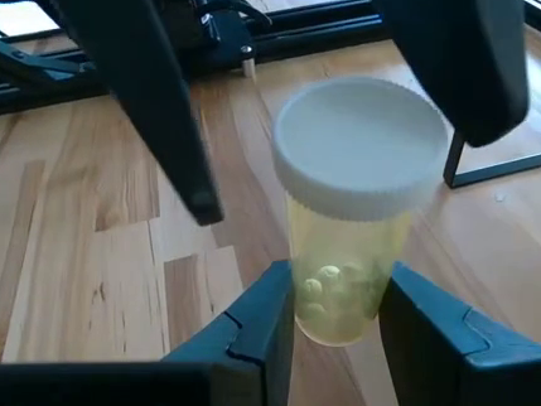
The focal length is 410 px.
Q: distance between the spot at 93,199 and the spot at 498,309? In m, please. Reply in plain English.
Between the spot at 93,199 and the spot at 498,309, the distance is 0.272 metres.
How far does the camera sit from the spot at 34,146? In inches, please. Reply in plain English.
The spot at 34,146 sits 13.9 inches from the camera.
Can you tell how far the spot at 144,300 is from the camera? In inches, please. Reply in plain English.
Measured from the camera, the spot at 144,300 is 9.4 inches away.
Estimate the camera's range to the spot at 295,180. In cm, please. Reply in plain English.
The spot at 295,180 has a depth from the camera of 6.2 centimetres.
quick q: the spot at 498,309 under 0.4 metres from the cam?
yes
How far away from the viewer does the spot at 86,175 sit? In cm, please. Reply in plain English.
The estimated depth of the spot at 86,175 from the camera is 32.1 centimetres.
